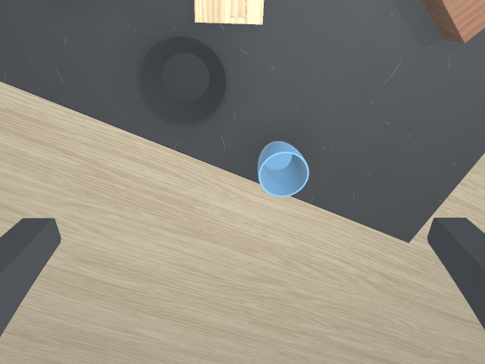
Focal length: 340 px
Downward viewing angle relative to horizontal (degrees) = 62
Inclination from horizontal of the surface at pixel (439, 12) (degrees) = 90
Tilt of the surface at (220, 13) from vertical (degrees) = 90
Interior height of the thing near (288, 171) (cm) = 5
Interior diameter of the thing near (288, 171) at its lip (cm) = 5
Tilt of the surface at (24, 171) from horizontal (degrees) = 0
